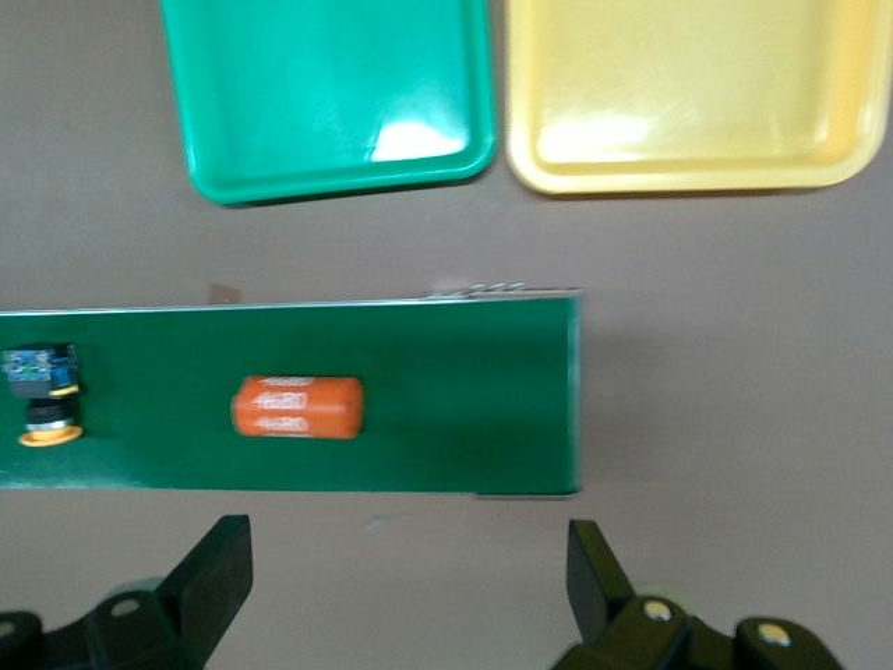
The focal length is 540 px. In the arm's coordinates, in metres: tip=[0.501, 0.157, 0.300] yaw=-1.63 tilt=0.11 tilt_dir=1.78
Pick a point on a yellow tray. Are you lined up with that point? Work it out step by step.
Yellow tray: pixel (636, 94)
Spot straight below the gripper: (466, 371)
Offset right in the picture ≈ 0.130 m
Offset up in the picture ≈ 0.209 m
Picture right, in the arm's axes = (cos(yaw), sin(yaw)) = (cos(-1.63), sin(-1.63)) = (-0.059, -0.998)
Picture up, in the arm's axes = (-sin(yaw), cos(yaw)) = (0.998, -0.059)
Move = offset right · picture right + offset up · picture up = 0.130 · (-0.059, -0.998) + 0.209 · (0.998, -0.059) = (0.201, -0.142) m
Goal = tip + move = (0.501, 0.157) + (0.201, -0.142) = (0.702, 0.015) m
Distance to move = √(0.201² + (-0.142)²) = 0.246 m
Lined up (within 0.02 m)? 0.246 ≥ 0.02, so no
